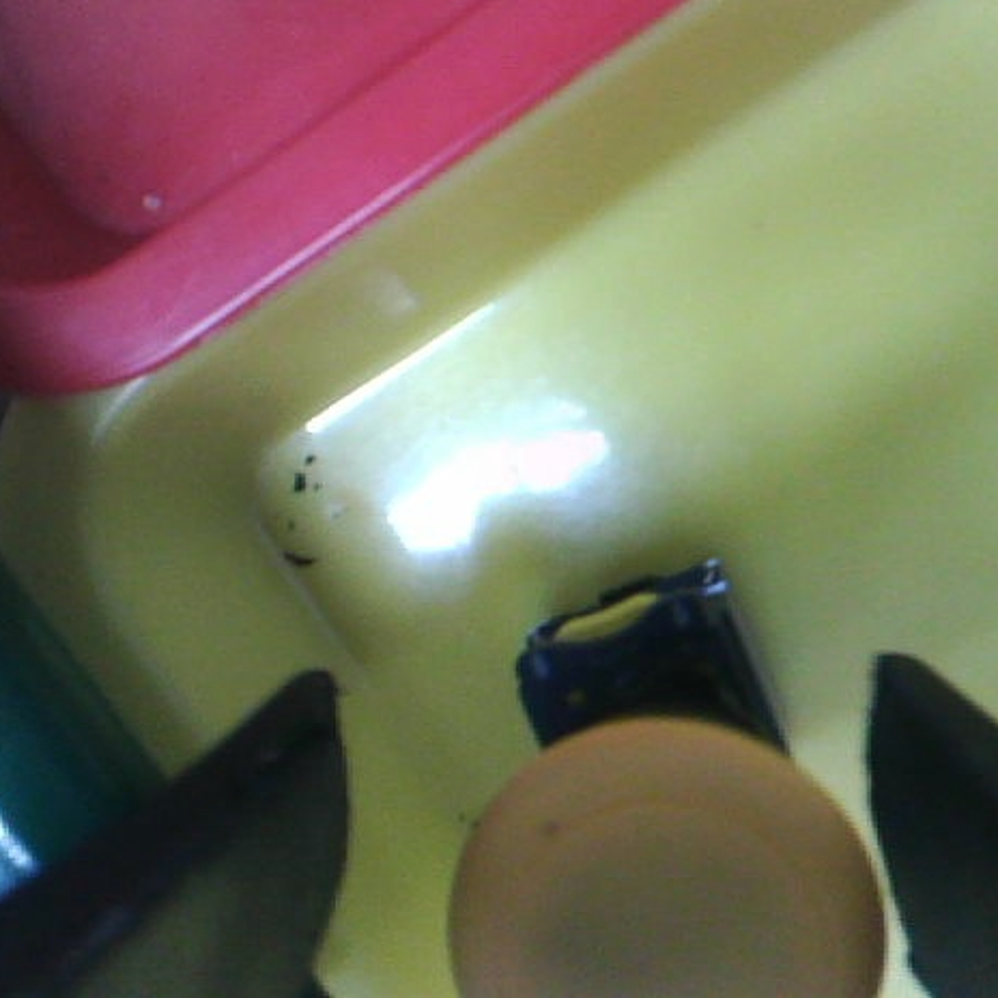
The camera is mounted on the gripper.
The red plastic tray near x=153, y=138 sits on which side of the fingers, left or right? Left.
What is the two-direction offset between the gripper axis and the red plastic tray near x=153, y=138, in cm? 7.3cm to the left, then 5.9cm up.
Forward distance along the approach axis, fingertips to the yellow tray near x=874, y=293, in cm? 6.4cm.
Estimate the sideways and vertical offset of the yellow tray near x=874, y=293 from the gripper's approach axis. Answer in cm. 3.9cm to the right, then 3.7cm up.
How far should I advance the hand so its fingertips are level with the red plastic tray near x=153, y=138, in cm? 7.6cm.
